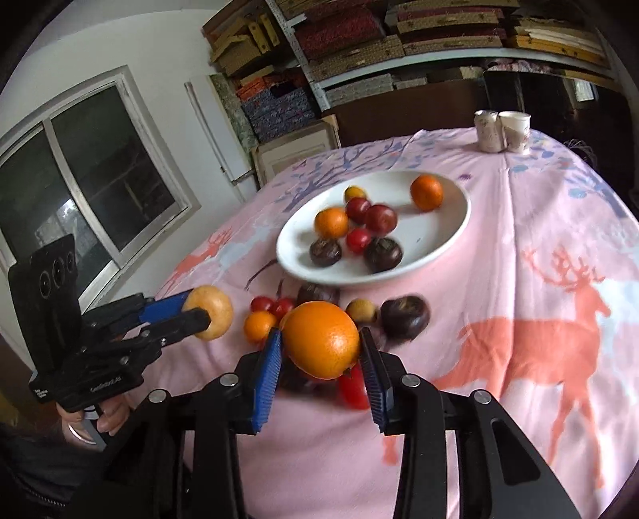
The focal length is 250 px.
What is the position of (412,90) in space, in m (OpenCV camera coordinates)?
(0.460, -0.926, 0.931)

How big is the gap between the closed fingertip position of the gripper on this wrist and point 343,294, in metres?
0.132

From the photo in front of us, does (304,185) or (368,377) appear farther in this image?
(304,185)

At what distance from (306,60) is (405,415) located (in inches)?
62.16

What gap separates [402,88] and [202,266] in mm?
1298

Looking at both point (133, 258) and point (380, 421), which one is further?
point (133, 258)

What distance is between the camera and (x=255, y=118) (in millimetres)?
1489

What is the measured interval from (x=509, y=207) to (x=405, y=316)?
23.2 centimetres

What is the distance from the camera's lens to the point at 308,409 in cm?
16.9

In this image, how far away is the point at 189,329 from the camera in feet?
0.494

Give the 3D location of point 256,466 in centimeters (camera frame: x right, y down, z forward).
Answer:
(-4.8, 14.3, 13.6)

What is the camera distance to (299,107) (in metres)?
1.327

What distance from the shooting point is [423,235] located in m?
0.272

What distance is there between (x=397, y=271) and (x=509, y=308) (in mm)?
107

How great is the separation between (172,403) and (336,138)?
143.5 cm

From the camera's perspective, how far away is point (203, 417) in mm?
57

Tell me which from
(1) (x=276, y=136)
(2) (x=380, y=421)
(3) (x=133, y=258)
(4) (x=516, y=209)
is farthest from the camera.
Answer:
(1) (x=276, y=136)

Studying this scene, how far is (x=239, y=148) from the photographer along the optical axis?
1.516 metres

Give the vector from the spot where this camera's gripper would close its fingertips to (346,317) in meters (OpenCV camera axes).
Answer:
(0.011, -0.014, -0.010)

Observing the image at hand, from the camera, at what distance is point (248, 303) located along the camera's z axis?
314 mm

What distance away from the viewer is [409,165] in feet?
1.551

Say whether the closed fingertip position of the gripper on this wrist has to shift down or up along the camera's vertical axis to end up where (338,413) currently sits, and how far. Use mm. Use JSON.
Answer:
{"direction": "down", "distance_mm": 67}

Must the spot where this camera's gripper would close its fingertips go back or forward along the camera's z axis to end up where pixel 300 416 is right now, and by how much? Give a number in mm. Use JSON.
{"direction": "forward", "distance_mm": 36}

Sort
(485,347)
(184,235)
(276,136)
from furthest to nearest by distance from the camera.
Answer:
(276,136)
(184,235)
(485,347)

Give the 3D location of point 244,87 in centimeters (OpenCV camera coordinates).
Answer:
(-55.5, -133.2, 133.9)

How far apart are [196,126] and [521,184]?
1.676 meters
